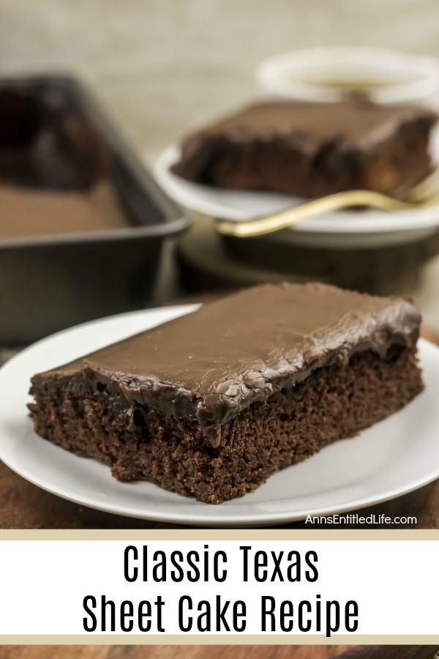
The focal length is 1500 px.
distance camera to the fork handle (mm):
595
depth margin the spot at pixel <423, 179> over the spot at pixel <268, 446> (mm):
222
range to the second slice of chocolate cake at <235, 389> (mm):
416
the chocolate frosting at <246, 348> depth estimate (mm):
437
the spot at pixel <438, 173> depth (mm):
664
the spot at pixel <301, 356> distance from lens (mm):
438
